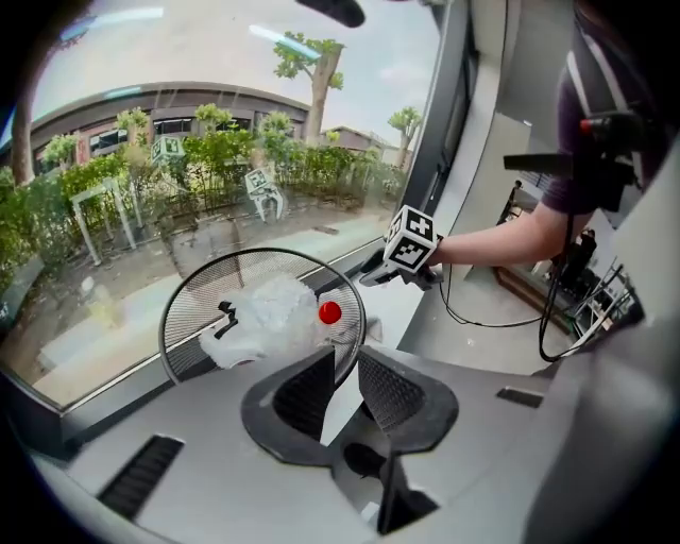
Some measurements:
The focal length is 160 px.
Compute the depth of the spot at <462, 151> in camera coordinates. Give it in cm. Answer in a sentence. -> It's roughly 96.8 centimeters from the lens.
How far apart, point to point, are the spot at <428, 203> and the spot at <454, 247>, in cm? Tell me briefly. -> About 134.5 centimeters.
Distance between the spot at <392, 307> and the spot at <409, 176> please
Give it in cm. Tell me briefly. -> Best guess: 61.6 centimeters.
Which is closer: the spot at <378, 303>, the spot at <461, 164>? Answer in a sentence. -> It looks like the spot at <378, 303> is nearer.
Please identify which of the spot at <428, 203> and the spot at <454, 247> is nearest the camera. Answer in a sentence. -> The spot at <454, 247> is nearer.
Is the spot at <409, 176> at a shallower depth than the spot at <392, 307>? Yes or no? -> No
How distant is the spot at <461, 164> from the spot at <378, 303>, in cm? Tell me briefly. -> Around 142.0 centimeters, point to point.
